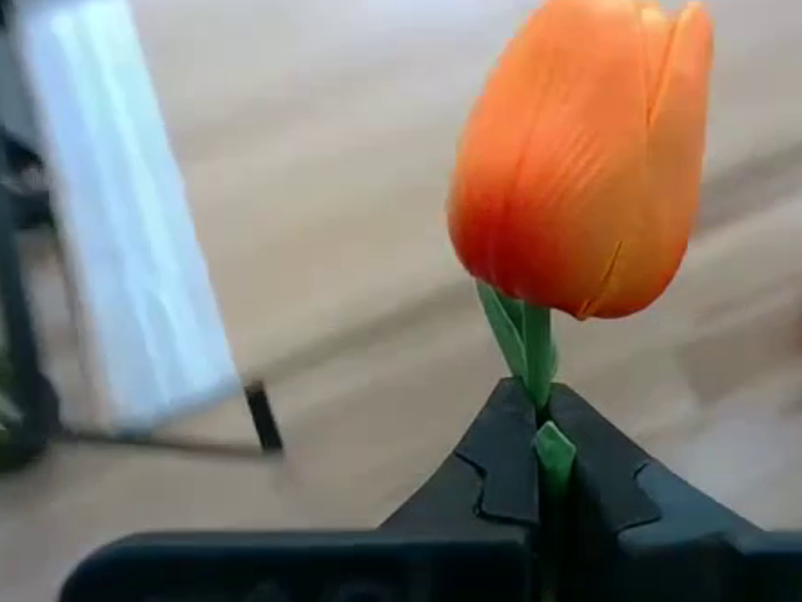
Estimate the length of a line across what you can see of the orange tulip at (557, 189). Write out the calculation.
Real span ≈ 3.5 cm
Edges: (453, 172), (693, 212)
Span in the image = √((693 − 453)² + (212 − 172)²) = 243 px
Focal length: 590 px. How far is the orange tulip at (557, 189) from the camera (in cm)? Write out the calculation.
Distance from the camera = focal length × real span ÷ span in the image = 590 × 3.5 ÷ 243 = 8.5 cm
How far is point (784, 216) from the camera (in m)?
0.364
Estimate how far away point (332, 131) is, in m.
0.225
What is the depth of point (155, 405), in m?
0.198
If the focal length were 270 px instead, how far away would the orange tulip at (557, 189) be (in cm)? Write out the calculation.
Distance from the camera = focal length × real span ÷ span in the image = 270 × 3.5 ÷ 243 = 3.9 cm
